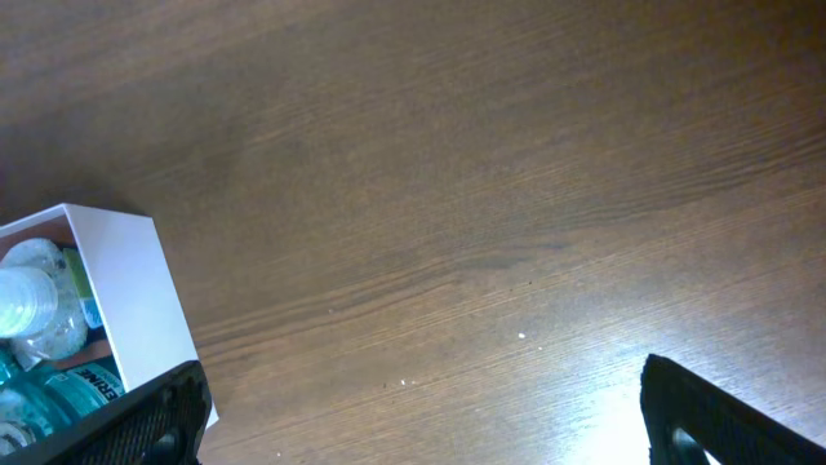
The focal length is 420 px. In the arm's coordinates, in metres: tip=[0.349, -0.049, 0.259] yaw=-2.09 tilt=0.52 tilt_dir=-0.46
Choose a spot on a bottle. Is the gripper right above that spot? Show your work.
Bottle: pixel (44, 324)
Spot straight below the gripper: (420, 301)
Error right in the picture ≈ -0.232 m
Error up in the picture ≈ -0.009 m
Picture right, in the arm's axes = (cos(yaw), sin(yaw)) = (cos(-2.09), sin(-2.09)) = (-0.496, -0.868)
Picture up, in the arm's axes = (-sin(yaw), cos(yaw)) = (0.868, -0.496)
Move = error right * picture right + error up * picture up = -0.232 * (-0.496, -0.868) + (-0.009) * (0.868, -0.496) = (0.107, 0.206) m
Target = tip + move = (0.349, -0.049) + (0.107, 0.206) = (0.456, 0.157) m
Length of the move = sqrt(0.107^2 + 0.206^2) = 0.232 m
Lined up (within 0.02 m)? 0.232 >= 0.02, so no
